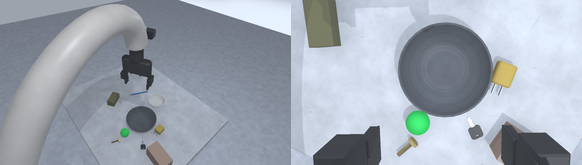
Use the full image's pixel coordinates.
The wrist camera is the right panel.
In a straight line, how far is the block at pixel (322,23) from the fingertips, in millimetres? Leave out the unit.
314
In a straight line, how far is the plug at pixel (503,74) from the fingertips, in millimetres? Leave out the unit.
267
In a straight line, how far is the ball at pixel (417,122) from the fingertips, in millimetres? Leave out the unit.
241
